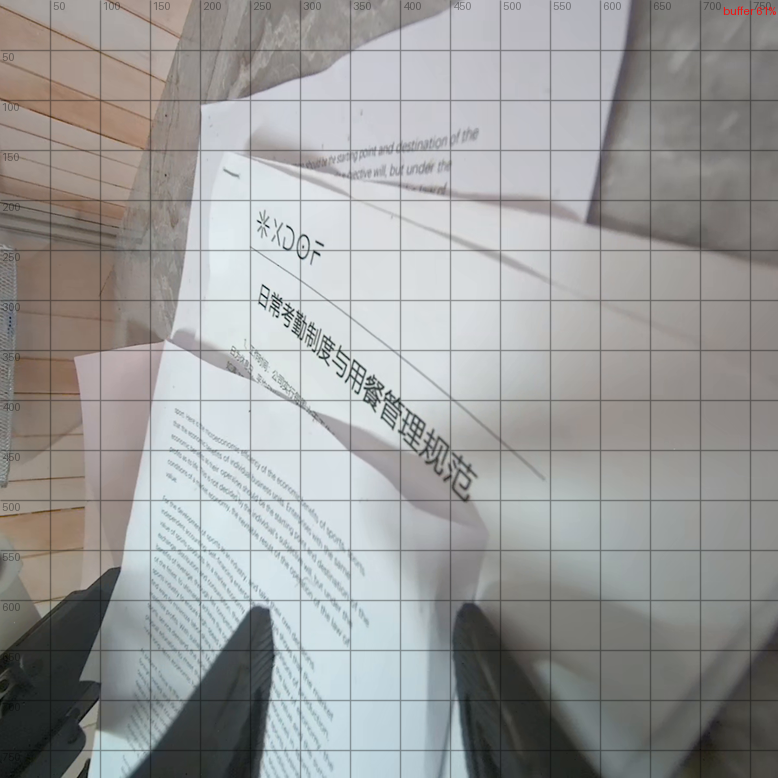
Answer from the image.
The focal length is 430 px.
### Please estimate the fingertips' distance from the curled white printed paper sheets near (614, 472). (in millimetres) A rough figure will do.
60 mm.

